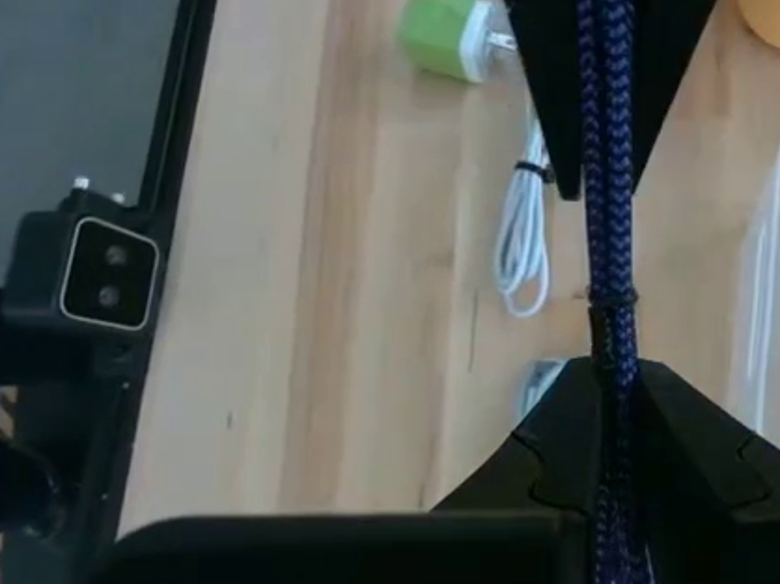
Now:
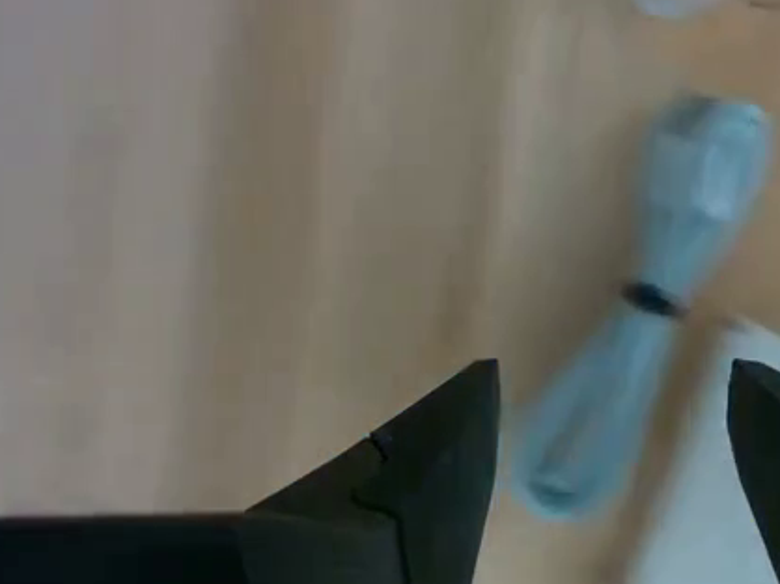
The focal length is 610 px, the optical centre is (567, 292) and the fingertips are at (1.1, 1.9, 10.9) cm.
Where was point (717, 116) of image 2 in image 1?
[547, 375]
